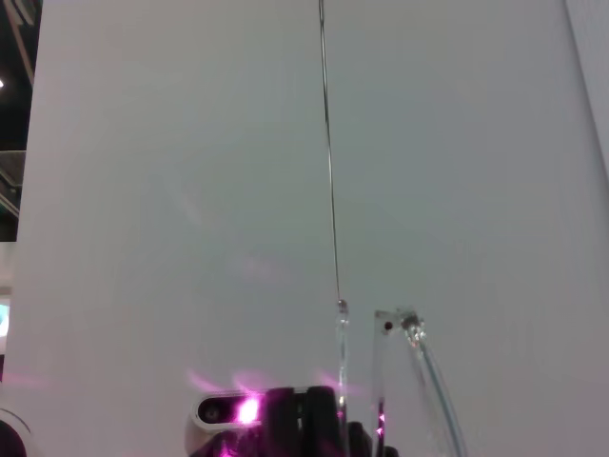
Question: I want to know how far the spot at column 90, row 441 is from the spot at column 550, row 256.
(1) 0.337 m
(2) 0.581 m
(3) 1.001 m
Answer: 2

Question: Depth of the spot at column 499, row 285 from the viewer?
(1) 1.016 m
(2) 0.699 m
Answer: 2

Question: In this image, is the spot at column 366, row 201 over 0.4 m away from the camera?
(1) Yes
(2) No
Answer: 1

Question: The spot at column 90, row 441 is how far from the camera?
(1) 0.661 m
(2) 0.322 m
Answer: 1

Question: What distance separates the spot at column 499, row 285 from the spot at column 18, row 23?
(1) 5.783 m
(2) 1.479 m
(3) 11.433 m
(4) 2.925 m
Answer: 4

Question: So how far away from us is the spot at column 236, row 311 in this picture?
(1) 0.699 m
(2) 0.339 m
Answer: 1

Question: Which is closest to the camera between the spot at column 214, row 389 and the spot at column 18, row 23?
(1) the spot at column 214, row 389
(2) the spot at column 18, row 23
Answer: 1

